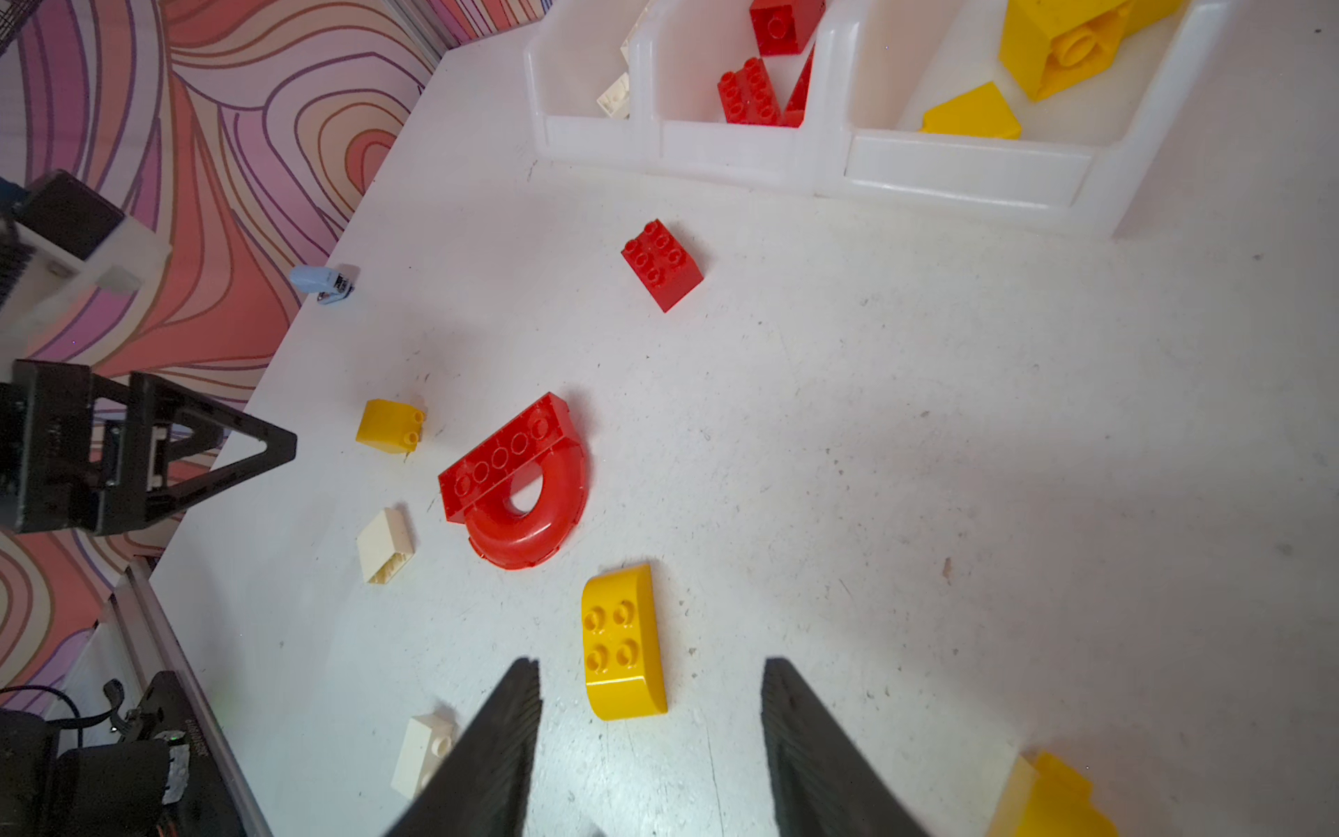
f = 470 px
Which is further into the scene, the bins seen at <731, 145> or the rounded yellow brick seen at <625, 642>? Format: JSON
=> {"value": "bins"}
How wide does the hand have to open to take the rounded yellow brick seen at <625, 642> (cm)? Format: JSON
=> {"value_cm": 3.7}
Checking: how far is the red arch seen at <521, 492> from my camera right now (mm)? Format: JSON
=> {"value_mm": 308}
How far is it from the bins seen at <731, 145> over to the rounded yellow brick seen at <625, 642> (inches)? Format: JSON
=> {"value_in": 10.0}
